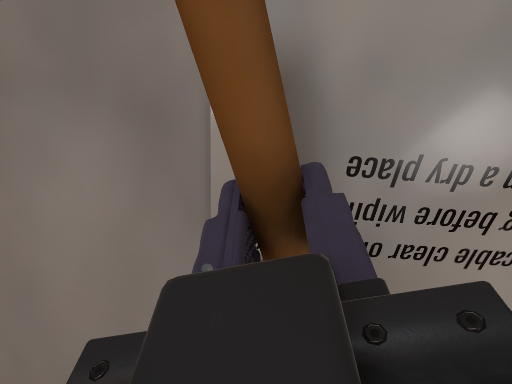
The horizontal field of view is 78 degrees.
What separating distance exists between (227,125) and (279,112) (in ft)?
0.06

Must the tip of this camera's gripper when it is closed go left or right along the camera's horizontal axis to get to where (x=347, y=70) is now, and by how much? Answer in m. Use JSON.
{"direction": "right", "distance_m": 0.041}

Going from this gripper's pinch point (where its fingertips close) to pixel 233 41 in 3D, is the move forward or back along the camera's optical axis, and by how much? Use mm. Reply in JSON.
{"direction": "back", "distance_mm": 61}

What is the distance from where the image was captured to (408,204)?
225 millimetres

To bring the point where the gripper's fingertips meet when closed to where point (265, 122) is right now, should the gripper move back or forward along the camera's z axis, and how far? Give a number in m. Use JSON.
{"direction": "back", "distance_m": 0.047}

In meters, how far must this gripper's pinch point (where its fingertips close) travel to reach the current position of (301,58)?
0.08

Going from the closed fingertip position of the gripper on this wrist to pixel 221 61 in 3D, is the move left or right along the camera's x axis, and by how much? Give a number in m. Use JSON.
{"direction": "left", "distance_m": 0.021}

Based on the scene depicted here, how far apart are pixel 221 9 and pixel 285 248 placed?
9.5 cm

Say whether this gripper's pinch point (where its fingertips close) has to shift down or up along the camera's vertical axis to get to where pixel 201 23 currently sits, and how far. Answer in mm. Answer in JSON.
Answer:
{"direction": "up", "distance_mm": 52}

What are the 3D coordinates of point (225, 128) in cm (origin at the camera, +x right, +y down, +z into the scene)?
(-1.1, -2.3, 11.5)

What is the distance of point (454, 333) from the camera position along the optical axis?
5.9 centimetres

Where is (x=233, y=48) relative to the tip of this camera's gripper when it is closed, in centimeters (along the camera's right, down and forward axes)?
(-1.8, -4.6, -6.0)

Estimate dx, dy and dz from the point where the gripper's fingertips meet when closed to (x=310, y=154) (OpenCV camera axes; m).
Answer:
(0.025, -0.026, 0.047)

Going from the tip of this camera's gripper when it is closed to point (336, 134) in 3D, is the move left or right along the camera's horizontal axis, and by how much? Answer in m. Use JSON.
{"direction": "right", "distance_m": 0.040}

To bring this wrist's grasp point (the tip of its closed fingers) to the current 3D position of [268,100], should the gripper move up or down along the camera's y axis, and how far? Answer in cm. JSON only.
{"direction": "up", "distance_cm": 3.3}

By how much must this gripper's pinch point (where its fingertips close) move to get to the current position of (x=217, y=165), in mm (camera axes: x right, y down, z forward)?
(-36, -19, 53)

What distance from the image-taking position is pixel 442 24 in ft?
0.54

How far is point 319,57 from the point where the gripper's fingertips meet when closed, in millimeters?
81

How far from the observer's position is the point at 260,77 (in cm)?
10.4
